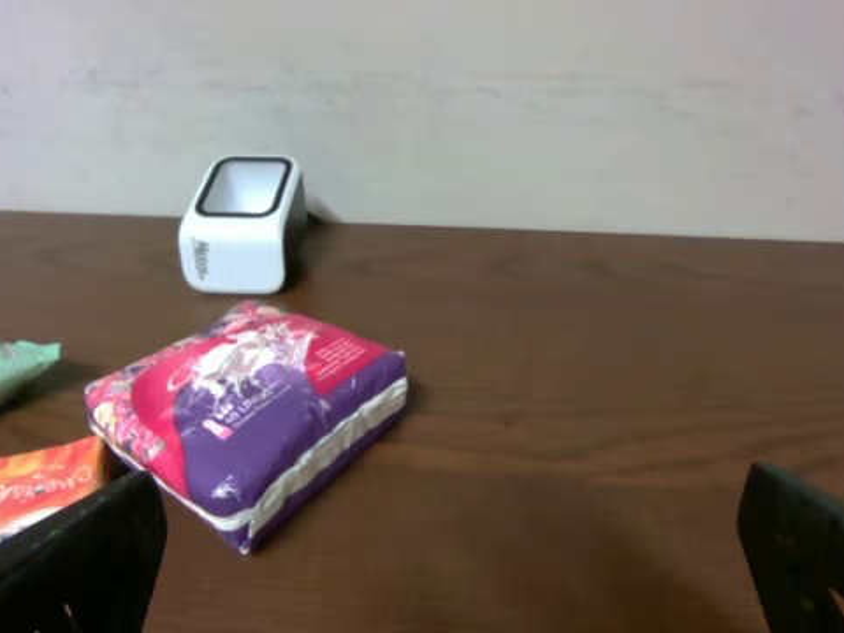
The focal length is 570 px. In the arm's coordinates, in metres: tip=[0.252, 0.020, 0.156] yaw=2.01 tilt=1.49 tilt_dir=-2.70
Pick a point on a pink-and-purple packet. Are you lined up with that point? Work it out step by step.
Pink-and-purple packet: pixel (243, 414)
Spot straight below the gripper: below the picture
Error right in the picture ≈ -0.097 m
Error up in the picture ≈ 0.145 m
Picture right, in the arm's axes = (cos(yaw), sin(yaw)) = (cos(2.01), sin(2.01)) = (-0.425, 0.905)
Picture up, in the arm's axes = (-sin(yaw), cos(yaw)) = (-0.905, -0.425)
Move = error right · picture right + error up · picture up = -0.097 · (-0.425, 0.905) + 0.145 · (-0.905, -0.425) = (-0.090, -0.149) m
New position = tip + move = (0.252, 0.020) + (-0.090, -0.149) = (0.162, -0.129) m
Length of the move = √((-0.090)² + (-0.149)²) = 0.174 m
Lined up (within 0.02 m)? 0.174 ≥ 0.02, so no
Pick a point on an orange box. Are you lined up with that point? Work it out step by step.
Orange box: pixel (39, 480)
Spot straight below the gripper: below the picture
Error right in the picture ≈ -0.197 m
Error up in the picture ≈ 0.131 m
Picture right, in the arm's axes = (cos(yaw), sin(yaw)) = (cos(2.01), sin(2.01)) = (-0.425, 0.905)
Picture up, in the arm's axes = (-sin(yaw), cos(yaw)) = (-0.905, -0.425)
Move = error right · picture right + error up · picture up = -0.197 · (-0.425, 0.905) + 0.131 · (-0.905, -0.425) = (-0.035, -0.234) m
New position = tip + move = (0.252, 0.020) + (-0.035, -0.234) = (0.217, -0.214) m
Length of the move = √((-0.035)² + (-0.234)²) = 0.237 m
Lined up (within 0.02 m)? 0.237 ≥ 0.02, so no
